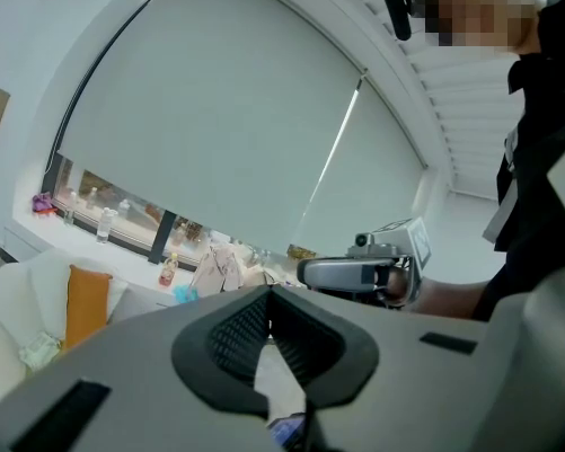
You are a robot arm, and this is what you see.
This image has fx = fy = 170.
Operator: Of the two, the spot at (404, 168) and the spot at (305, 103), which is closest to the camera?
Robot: The spot at (305, 103)
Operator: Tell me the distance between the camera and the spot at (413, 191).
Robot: 80.1 in
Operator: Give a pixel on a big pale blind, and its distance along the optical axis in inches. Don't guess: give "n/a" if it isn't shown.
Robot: (237, 118), 35.2 in
